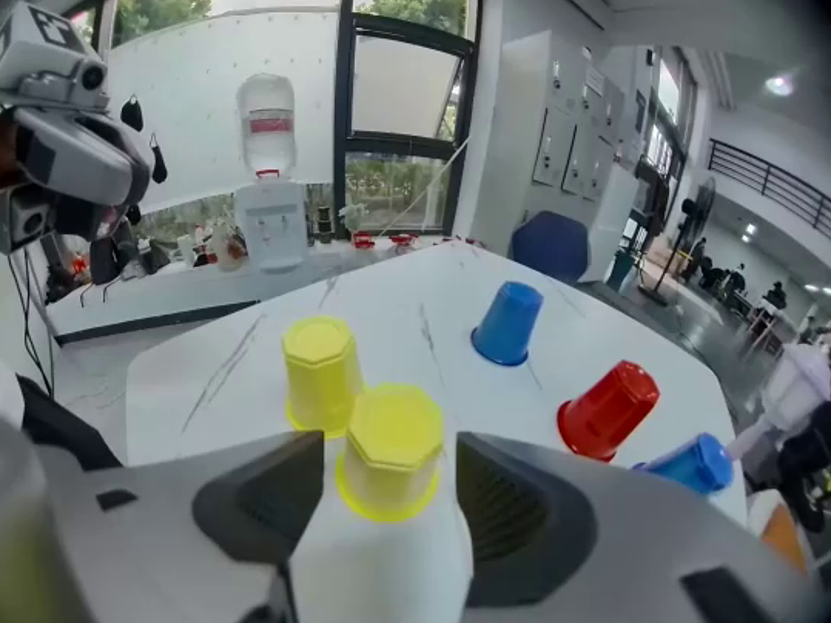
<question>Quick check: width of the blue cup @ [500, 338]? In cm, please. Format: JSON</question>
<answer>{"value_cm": 5.1}</answer>
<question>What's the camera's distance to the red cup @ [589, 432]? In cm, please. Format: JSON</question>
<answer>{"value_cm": 14.9}</answer>
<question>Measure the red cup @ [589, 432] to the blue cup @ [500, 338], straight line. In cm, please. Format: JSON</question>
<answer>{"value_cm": 12.6}</answer>
